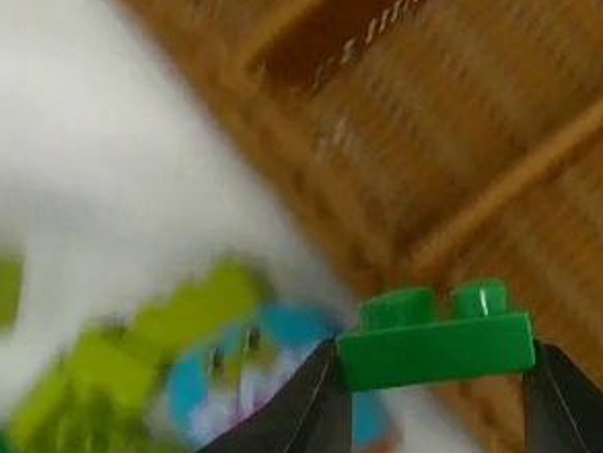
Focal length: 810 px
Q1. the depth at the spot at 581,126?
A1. 23.5 cm

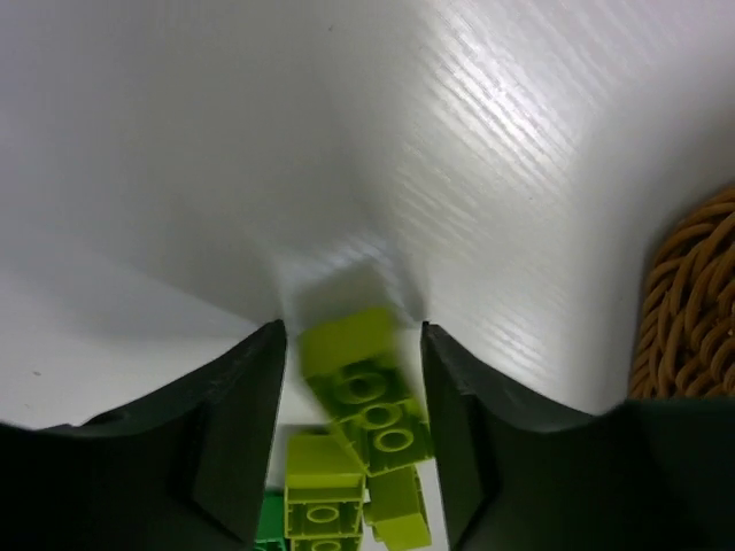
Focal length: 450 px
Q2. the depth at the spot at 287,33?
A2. 9.9 cm

